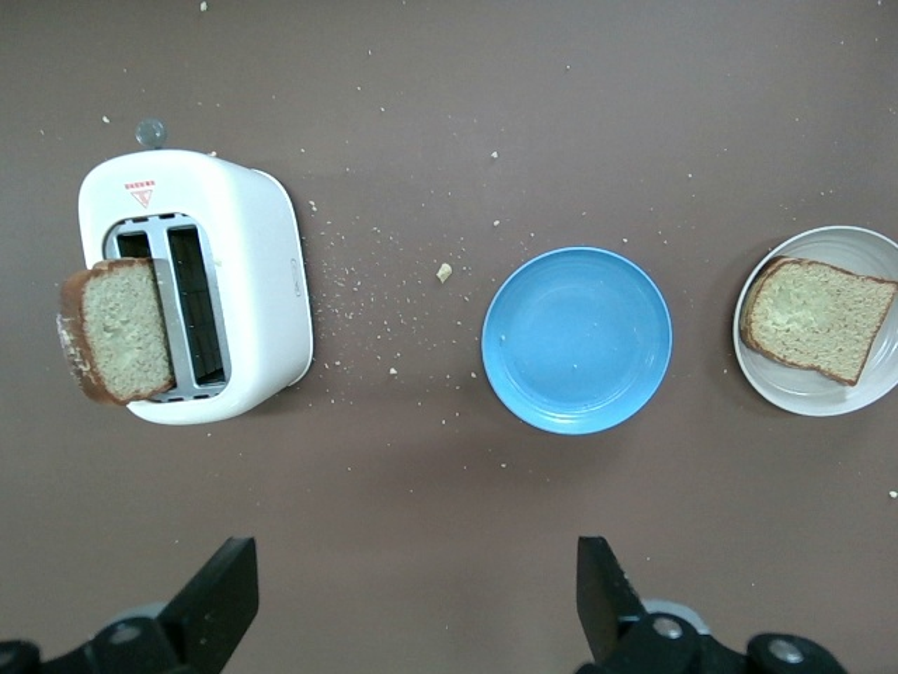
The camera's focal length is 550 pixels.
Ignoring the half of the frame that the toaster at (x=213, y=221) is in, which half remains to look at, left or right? right
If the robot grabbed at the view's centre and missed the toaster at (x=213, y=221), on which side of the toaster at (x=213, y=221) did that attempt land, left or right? right
